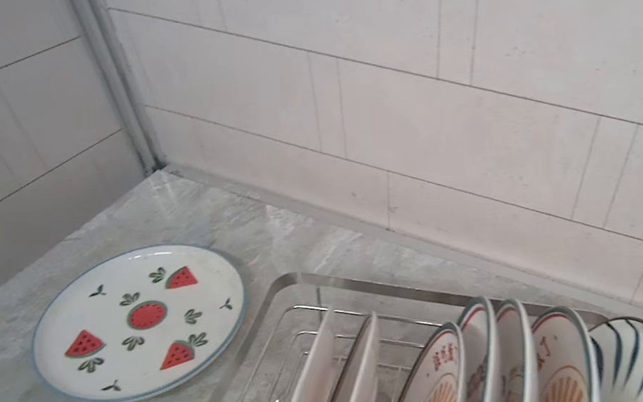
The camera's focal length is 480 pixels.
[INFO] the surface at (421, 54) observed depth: 21.0 inches
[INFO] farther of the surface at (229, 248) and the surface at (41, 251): The surface at (41, 251)
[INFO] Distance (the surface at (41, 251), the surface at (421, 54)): 22.5 inches
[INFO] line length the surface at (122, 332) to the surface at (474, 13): 18.5 inches
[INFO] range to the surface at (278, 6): 23.9 inches
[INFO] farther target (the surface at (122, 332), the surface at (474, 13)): The surface at (122, 332)
